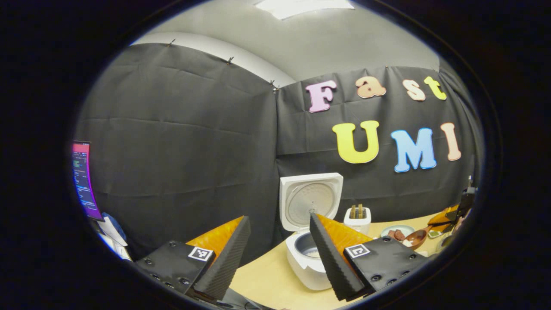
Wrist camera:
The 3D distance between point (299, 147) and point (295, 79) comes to 2.677 m.
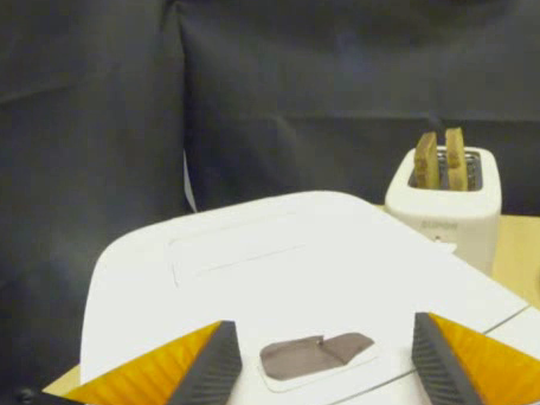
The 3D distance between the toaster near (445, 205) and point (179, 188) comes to 0.831 m.
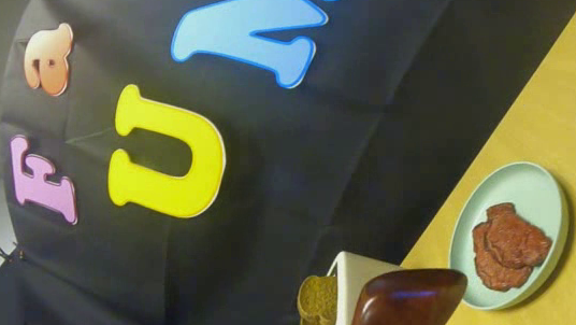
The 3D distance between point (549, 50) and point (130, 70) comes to 0.822 m.
